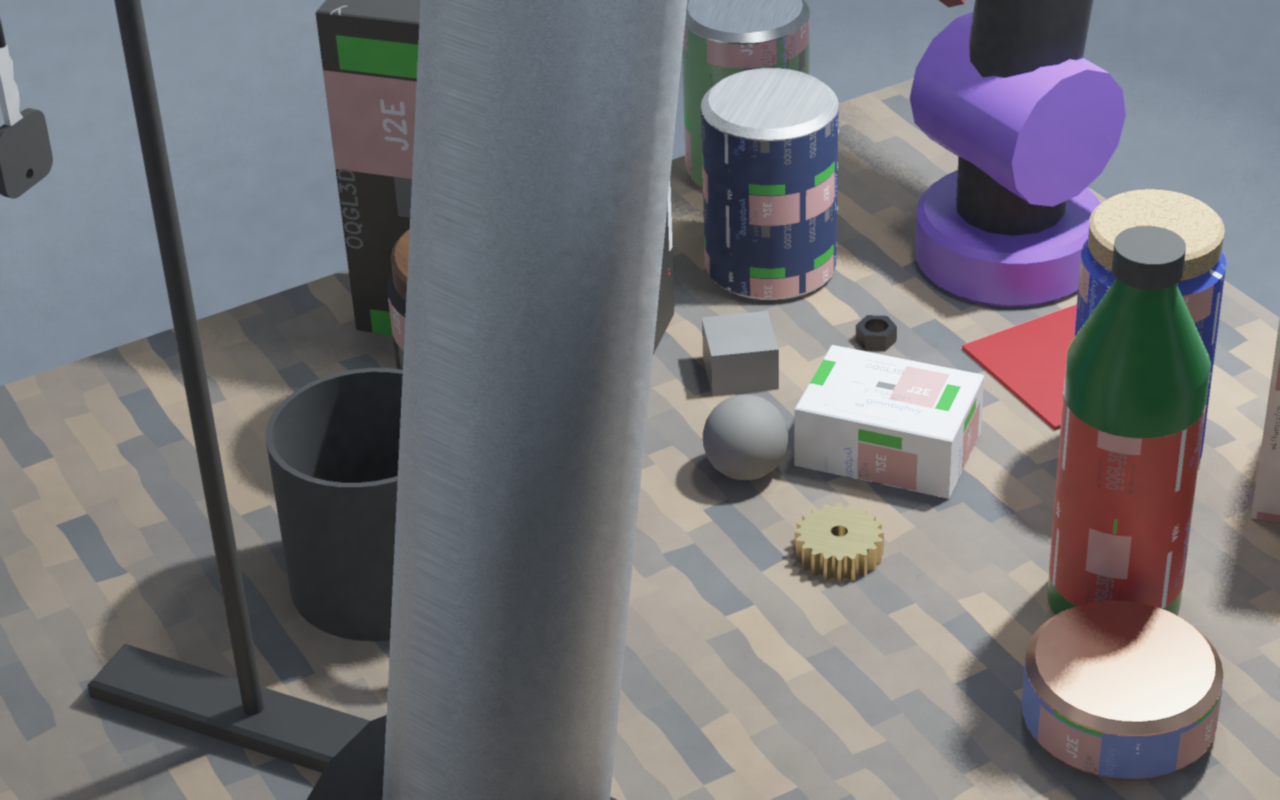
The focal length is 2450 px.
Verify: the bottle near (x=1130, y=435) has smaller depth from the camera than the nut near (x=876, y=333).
Yes
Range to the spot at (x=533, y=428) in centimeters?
Approximately 72.4 centimeters
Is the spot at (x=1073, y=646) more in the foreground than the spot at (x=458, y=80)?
No
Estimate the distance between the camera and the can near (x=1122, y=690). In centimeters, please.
Approximately 104.9 centimeters
